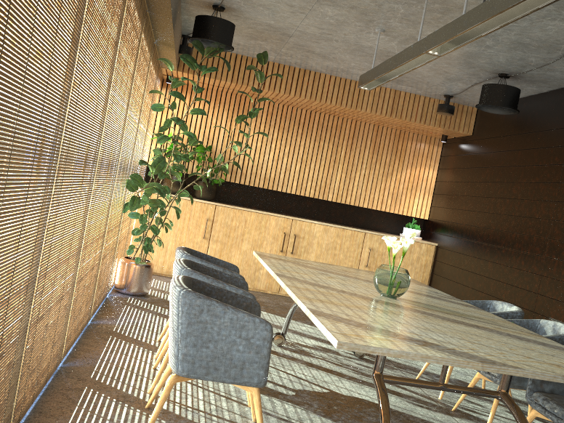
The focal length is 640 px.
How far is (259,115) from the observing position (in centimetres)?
1072

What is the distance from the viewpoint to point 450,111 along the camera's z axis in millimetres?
9454

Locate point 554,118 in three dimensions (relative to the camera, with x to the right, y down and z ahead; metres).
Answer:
(3.33, -1.14, 7.83)

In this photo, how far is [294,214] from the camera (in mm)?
11092

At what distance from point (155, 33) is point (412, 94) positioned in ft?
14.4

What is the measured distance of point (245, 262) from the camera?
33.4 feet

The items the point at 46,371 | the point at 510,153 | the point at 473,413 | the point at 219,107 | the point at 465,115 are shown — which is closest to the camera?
the point at 46,371

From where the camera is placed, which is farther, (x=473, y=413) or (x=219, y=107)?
(x=219, y=107)

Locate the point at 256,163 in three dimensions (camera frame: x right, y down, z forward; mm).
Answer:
(-417, -793, 10752)

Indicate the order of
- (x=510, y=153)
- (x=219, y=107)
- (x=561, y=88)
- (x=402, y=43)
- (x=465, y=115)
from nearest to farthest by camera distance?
(x=402, y=43) → (x=561, y=88) → (x=510, y=153) → (x=465, y=115) → (x=219, y=107)

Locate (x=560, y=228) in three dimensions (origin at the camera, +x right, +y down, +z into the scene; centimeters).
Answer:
(317, 19, 730)

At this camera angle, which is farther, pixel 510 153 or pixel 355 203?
pixel 355 203

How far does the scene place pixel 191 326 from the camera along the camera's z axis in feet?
12.2

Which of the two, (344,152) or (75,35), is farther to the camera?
(344,152)

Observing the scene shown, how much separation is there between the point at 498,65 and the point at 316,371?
405 cm

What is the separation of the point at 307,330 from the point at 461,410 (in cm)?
261

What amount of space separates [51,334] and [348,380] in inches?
113

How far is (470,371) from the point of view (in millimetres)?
7287

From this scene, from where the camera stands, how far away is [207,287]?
4.29 meters

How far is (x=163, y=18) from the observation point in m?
6.40

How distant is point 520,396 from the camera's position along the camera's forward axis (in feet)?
21.5

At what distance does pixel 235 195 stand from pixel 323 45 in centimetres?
367

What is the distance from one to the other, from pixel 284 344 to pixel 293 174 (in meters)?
4.41
